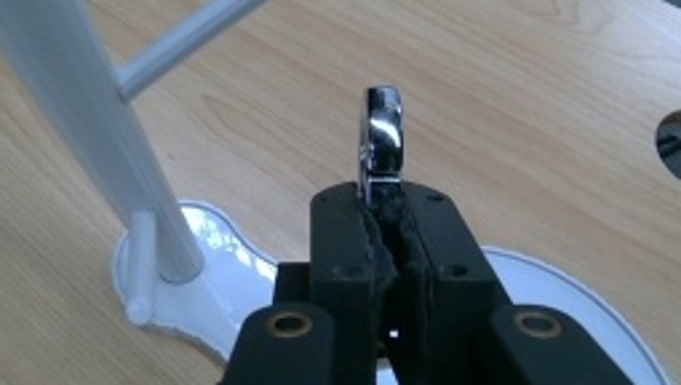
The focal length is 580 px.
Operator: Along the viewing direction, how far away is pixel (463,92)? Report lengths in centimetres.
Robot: 31.2 cm
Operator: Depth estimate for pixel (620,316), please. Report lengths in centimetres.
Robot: 24.7 cm
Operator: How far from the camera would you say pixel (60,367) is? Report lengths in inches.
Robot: 9.6 in
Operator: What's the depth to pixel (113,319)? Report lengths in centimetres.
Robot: 25.3 cm
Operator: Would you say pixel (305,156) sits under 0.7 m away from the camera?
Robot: yes
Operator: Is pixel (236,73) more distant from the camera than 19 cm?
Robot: yes
